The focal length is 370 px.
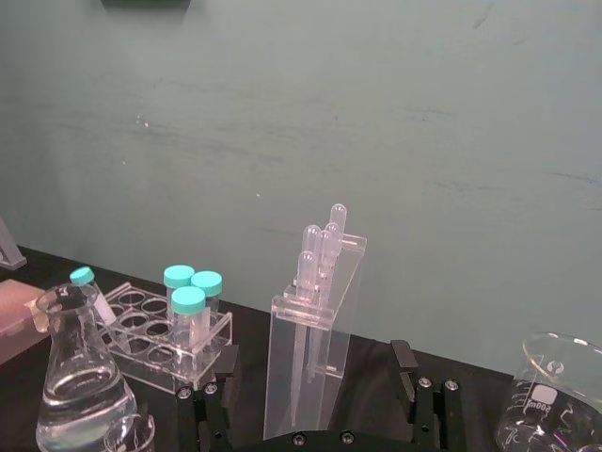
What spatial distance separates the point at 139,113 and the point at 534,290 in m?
1.019

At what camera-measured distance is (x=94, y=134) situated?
1.010 metres

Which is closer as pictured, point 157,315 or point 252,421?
point 252,421

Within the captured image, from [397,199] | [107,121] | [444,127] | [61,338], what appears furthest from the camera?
[107,121]

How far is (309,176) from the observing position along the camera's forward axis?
0.858 m

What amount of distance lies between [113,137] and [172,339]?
2.518 feet

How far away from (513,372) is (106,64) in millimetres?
1254

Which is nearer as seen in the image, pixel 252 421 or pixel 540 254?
pixel 252 421

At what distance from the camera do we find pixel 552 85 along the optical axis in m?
0.646

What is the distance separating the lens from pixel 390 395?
0.435 meters

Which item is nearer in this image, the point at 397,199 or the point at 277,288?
the point at 397,199

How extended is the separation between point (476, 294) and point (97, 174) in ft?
3.445

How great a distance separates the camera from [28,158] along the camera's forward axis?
1.125 meters

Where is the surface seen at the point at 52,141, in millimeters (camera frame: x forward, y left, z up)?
(1068, 720, 248)

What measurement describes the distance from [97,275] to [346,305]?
0.475 meters

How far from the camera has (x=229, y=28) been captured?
796 millimetres

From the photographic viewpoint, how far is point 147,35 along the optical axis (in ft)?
2.838

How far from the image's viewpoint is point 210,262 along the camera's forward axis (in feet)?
3.414

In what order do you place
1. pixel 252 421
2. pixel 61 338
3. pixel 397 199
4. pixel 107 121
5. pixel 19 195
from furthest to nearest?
pixel 19 195
pixel 107 121
pixel 397 199
pixel 252 421
pixel 61 338

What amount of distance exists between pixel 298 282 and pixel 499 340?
0.784 m

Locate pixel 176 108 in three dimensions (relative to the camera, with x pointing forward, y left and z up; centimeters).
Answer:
(90.5, 30.2, 29.0)

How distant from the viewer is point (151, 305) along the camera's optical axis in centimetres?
47.5

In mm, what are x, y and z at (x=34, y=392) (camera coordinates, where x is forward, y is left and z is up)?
(398, 287, -179)
